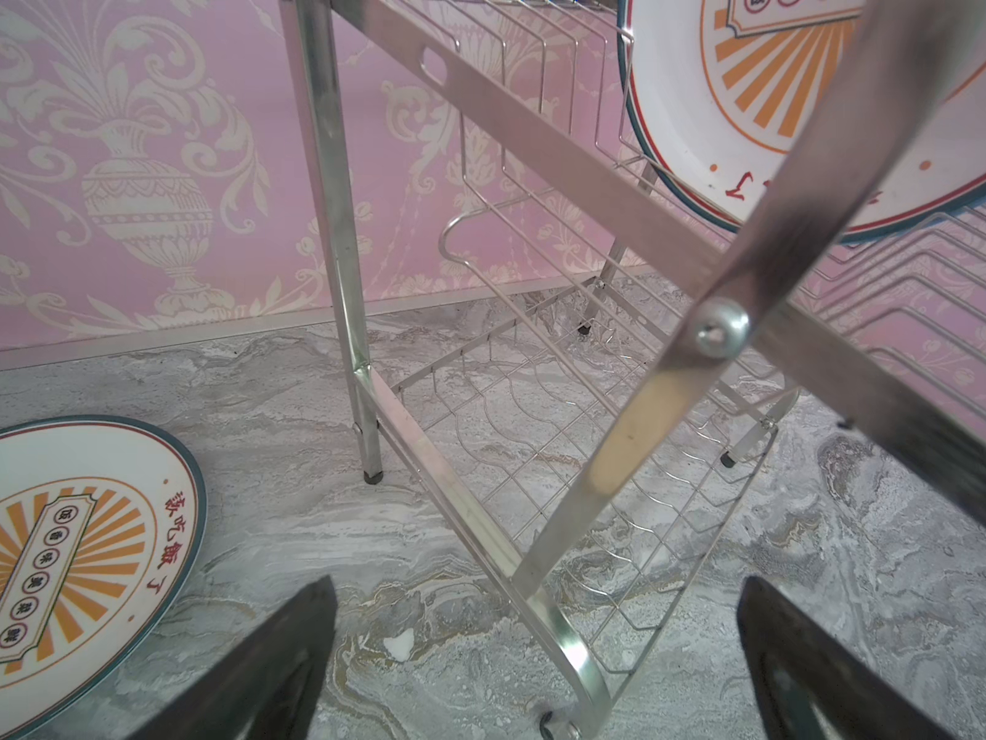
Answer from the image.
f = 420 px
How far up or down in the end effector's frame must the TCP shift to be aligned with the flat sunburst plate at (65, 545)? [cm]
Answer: 14.6 down
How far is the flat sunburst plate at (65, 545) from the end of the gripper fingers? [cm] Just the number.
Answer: 38.4
